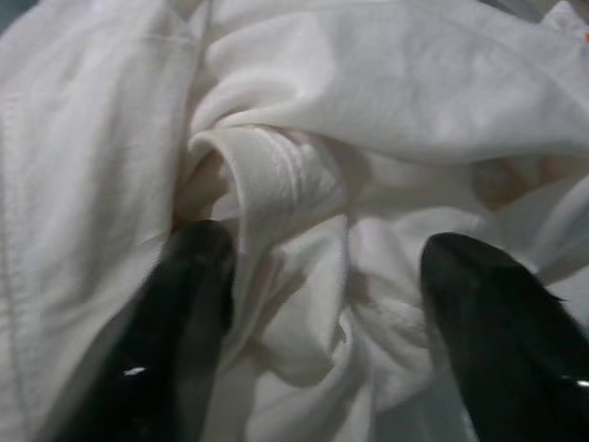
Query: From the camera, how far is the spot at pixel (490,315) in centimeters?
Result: approx. 7.1 cm
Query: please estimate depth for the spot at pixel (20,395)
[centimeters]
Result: approx. 7.6 cm
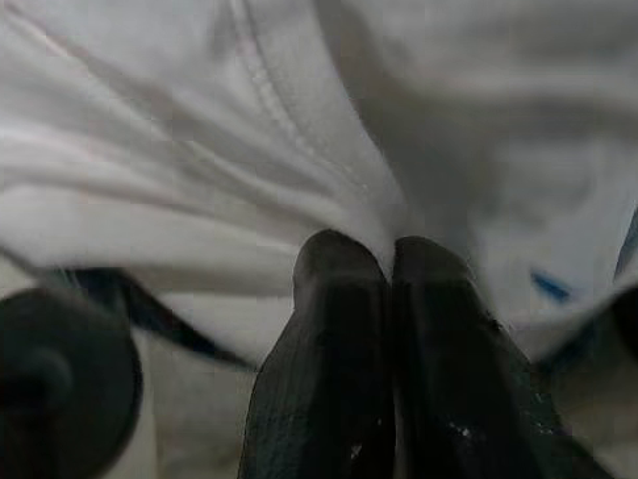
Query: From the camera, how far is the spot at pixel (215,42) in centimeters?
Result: approx. 9.7 cm
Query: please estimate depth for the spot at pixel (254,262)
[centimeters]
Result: approx. 11.3 cm
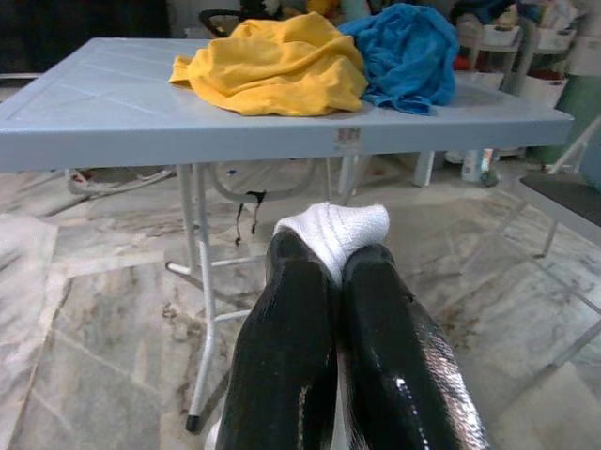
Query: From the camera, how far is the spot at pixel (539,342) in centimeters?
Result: approx. 114.4 cm
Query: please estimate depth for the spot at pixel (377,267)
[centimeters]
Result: approx. 7.6 cm
